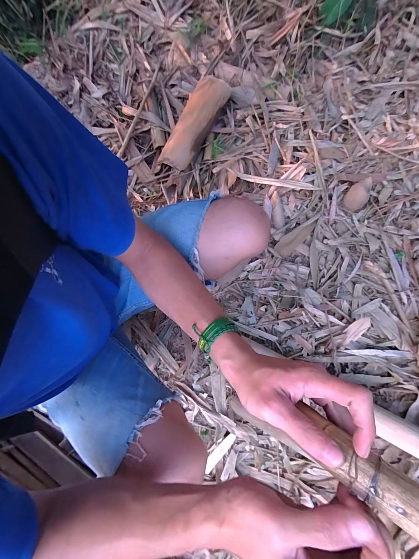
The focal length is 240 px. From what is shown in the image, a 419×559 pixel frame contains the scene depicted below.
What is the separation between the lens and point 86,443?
36.6 cm

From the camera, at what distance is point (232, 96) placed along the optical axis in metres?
0.994

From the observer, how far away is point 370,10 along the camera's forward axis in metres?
1.006

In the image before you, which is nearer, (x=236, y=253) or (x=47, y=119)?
(x=47, y=119)

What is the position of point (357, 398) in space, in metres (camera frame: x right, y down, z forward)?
(0.118, 0.094, 0.193)

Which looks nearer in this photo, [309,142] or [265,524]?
[265,524]

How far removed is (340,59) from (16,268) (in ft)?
4.571

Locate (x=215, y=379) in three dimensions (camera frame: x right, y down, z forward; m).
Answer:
(0.016, 0.271, 0.659)

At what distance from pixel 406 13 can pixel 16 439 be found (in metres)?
2.057

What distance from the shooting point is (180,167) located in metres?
0.824

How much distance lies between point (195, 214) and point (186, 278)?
4.51 inches

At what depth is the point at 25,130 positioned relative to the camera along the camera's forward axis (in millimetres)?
175

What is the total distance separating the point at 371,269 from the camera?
0.757 metres

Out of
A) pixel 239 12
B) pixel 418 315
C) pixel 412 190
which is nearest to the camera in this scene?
pixel 418 315

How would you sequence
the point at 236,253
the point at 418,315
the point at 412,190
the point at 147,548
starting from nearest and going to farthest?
the point at 147,548 < the point at 236,253 < the point at 418,315 < the point at 412,190

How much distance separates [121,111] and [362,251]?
3.360 ft

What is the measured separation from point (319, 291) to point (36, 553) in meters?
0.742

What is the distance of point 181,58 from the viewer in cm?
101.7

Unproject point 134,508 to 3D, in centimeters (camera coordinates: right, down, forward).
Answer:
(-7.7, 23.4, 24.9)

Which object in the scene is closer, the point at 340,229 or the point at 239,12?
the point at 340,229

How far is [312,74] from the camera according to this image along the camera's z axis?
1.008 meters

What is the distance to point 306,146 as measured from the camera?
0.851m

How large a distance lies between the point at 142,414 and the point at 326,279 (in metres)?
0.638
